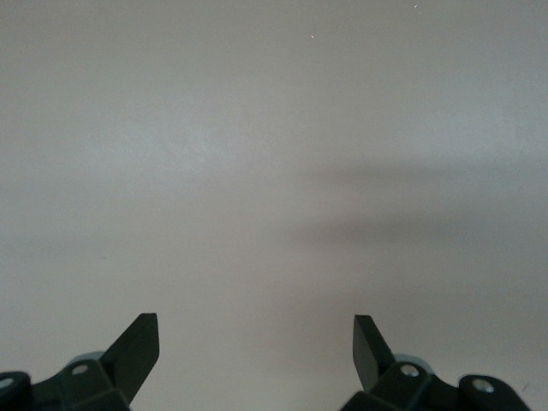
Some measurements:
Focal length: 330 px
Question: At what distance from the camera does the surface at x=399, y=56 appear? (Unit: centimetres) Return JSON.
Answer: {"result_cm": 48.6}

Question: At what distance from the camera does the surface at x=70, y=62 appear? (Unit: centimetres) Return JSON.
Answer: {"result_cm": 50.9}

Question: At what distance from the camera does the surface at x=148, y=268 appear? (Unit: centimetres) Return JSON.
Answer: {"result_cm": 55.6}

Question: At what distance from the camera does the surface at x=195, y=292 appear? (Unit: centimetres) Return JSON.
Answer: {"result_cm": 56.0}

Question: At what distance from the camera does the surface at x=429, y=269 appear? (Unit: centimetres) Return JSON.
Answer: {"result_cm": 53.7}

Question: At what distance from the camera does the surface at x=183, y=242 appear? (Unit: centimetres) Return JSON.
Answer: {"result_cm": 54.6}

